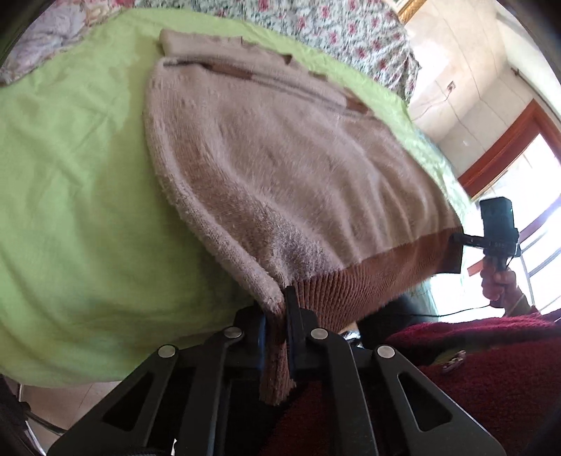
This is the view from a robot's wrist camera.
### Length of the straight line joining the sweater at x=280, y=168 and the point at x=94, y=277? Answer in a sentence.
The segment joining the sweater at x=280, y=168 and the point at x=94, y=277 has a length of 157 mm.

### Let me know the depth of the point at x=161, y=78. Answer in a sentence.
The estimated depth of the point at x=161, y=78 from the camera is 172 mm.

### How far is the point at x=269, y=229 from the point at x=218, y=282? Answer in a sentence.
The Euclidean distance from the point at x=269, y=229 to the point at x=218, y=282 measures 44 mm.

